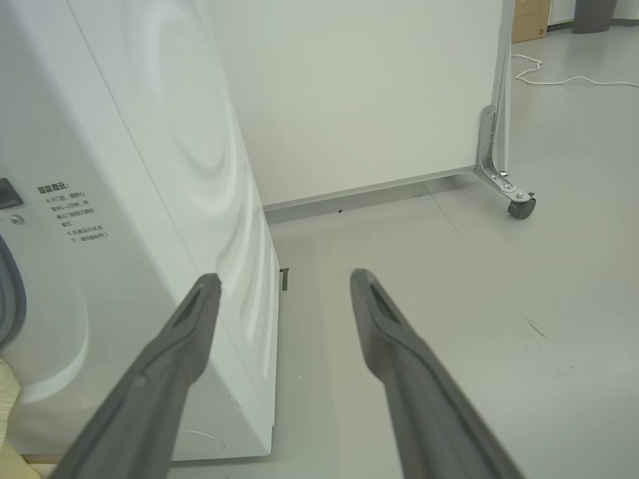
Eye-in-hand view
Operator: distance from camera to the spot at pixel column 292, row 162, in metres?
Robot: 0.789 m.
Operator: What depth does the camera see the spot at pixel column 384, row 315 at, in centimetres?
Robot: 8.3 cm.
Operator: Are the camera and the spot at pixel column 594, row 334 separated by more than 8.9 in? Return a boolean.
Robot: True
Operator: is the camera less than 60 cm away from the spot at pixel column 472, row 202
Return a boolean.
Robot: False
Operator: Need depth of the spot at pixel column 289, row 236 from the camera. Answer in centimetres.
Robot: 87.5 cm.
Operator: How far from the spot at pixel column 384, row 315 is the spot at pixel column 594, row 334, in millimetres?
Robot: 624 mm.
